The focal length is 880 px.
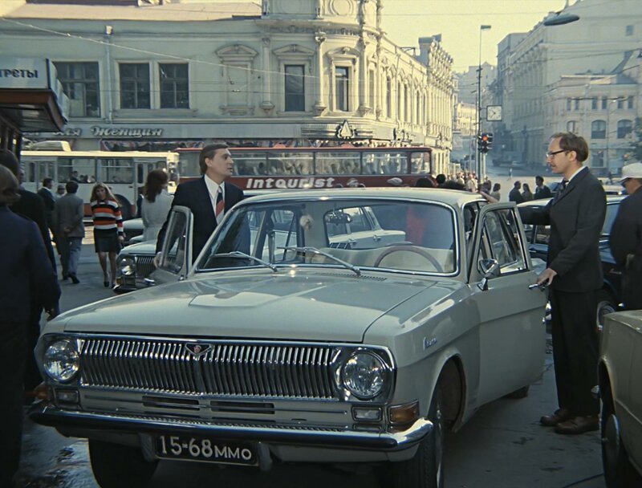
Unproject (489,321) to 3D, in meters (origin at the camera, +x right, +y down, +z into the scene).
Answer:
(1.04, 0.48, 5.43)

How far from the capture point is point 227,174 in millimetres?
7484

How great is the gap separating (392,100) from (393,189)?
48683mm

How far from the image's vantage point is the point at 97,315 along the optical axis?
4.52m

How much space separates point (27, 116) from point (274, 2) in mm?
30727

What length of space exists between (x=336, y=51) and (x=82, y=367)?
42319mm

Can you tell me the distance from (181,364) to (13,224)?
1.40 metres

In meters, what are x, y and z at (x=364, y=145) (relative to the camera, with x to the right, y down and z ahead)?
(1.93, -4.35, 39.09)

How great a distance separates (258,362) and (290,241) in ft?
5.91

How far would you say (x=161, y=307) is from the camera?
455 cm

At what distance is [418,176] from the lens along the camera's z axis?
37.1m

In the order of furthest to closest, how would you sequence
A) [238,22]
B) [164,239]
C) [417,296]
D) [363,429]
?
1. [238,22]
2. [164,239]
3. [417,296]
4. [363,429]

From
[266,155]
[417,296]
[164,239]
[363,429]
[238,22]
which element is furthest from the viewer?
[238,22]

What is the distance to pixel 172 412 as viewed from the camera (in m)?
4.19

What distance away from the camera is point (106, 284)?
49.4ft

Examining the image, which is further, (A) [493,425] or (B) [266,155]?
(B) [266,155]

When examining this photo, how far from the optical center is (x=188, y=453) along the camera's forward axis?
4180mm

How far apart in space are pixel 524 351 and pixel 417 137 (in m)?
58.5

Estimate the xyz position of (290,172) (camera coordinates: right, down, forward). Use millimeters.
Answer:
(-1280, -2943, 36656)

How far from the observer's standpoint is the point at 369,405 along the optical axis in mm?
3949

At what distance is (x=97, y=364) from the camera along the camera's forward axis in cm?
434

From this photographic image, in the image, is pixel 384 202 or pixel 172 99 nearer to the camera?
pixel 384 202
